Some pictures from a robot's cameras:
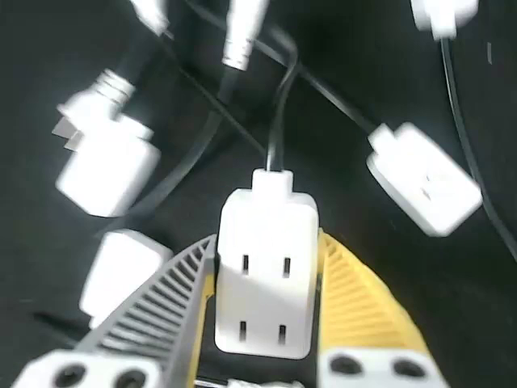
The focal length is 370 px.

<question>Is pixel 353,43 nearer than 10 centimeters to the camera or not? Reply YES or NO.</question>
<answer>NO</answer>
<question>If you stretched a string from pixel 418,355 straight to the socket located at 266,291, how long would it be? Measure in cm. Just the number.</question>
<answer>5.5</answer>
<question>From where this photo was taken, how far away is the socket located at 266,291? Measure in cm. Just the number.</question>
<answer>12.2</answer>
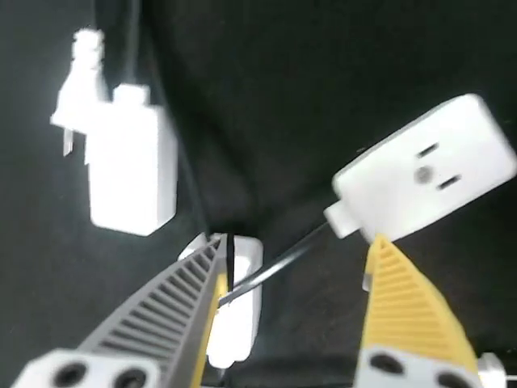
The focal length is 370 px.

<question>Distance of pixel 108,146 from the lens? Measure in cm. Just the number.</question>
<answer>14.7</answer>
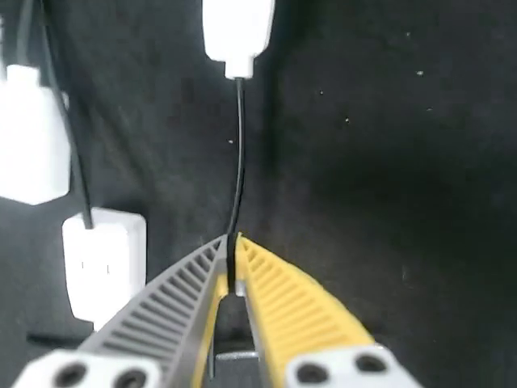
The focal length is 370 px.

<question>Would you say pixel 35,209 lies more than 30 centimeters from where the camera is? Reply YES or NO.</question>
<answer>NO</answer>
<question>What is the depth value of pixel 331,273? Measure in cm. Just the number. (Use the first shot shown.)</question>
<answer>11.1</answer>
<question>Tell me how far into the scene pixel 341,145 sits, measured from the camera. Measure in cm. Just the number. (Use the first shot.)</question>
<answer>21.3</answer>
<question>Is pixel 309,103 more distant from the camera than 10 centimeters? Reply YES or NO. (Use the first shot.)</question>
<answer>YES</answer>
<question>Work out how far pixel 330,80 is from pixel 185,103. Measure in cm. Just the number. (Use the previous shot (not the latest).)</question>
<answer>6.0</answer>
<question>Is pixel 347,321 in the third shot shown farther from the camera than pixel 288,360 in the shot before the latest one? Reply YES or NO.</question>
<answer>NO</answer>
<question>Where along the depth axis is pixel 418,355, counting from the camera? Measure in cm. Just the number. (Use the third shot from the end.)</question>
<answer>7.6</answer>
